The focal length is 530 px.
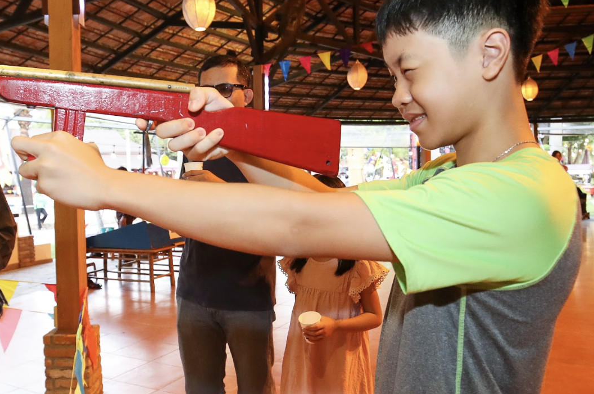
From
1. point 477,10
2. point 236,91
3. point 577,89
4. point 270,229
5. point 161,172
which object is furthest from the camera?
point 577,89

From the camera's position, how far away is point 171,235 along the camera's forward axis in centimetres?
689

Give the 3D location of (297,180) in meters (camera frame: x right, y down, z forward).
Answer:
(-0.01, -0.04, 1.26)

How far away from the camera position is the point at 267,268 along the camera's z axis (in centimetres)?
228

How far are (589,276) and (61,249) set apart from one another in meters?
6.93

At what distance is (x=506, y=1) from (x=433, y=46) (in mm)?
113

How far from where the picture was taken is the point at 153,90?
1.03 m

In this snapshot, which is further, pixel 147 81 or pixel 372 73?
pixel 372 73

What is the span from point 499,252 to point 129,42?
27.6 ft

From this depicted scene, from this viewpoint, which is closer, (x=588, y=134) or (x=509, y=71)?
(x=509, y=71)

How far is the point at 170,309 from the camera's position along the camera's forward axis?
19.0ft

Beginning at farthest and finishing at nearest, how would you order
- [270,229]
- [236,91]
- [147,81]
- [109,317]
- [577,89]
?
[577,89] → [109,317] → [236,91] → [147,81] → [270,229]

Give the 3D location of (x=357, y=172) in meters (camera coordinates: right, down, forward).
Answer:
(1.95, -0.81, 19.19)

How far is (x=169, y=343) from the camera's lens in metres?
4.53

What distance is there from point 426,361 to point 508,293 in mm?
157

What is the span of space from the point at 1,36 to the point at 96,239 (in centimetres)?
302

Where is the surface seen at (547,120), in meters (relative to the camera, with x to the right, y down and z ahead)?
(6.75, -2.09, 16.42)

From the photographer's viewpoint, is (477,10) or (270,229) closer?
(270,229)

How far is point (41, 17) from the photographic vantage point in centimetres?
580

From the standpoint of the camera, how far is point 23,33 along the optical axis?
22.4 feet

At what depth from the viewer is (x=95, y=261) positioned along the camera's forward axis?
9.55 metres

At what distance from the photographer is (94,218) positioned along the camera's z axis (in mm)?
14402

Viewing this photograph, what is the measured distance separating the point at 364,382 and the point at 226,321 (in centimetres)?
60
